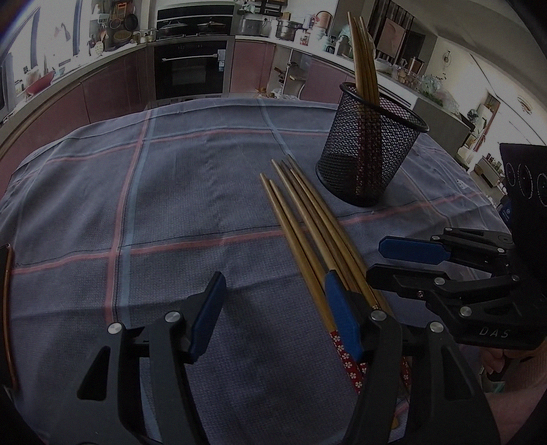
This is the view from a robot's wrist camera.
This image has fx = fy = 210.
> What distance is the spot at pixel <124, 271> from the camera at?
113 mm
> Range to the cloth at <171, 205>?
156 mm
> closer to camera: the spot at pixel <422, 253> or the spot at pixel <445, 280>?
the spot at pixel <445, 280>
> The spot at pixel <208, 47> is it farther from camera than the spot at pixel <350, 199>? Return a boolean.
true
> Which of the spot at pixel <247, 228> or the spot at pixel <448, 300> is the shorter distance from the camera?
the spot at pixel <448, 300>
